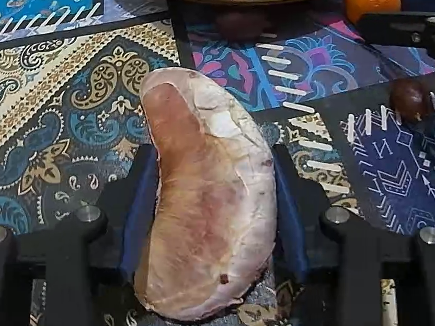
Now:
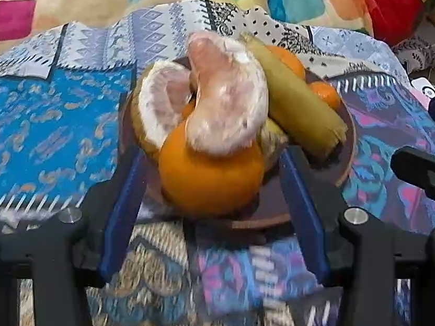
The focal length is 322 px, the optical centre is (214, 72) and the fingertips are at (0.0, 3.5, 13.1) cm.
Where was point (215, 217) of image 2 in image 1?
out of view
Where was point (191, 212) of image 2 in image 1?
out of view
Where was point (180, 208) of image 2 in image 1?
out of view
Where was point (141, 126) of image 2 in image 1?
out of view
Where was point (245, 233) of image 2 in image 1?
[249, 29]
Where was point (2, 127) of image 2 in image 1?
out of view
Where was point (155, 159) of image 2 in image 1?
out of view
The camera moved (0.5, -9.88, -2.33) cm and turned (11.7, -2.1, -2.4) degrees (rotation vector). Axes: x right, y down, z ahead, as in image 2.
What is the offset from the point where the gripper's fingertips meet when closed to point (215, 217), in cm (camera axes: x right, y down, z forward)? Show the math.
Match in image 1: out of view, so can't triangulate
Estimated depth ≈ 18.8 cm
Right of the camera ≈ 0.1 cm
Down from the camera ≈ 9.1 cm
From the fingertips = (right, down, depth) − fingertips = (0.1, 9.1, 18.8) − (0.0, 3.5, 13.1) = (0.1, 5.6, 5.7) cm
If I closed now, would that point be between the fingertips? no
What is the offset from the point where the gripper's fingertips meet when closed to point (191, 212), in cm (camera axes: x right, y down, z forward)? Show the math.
Match in image 1: out of view, so can't triangulate
Estimated depth ≈ 18.4 cm
Right of the camera ≈ -1.4 cm
Down from the camera ≈ 8.6 cm
From the fingertips = (right, down, depth) − fingertips = (-1.4, 8.6, 18.4) − (0.0, 3.5, 13.1) = (-1.4, 5.1, 5.3) cm
If I closed now, would that point be between the fingertips? no
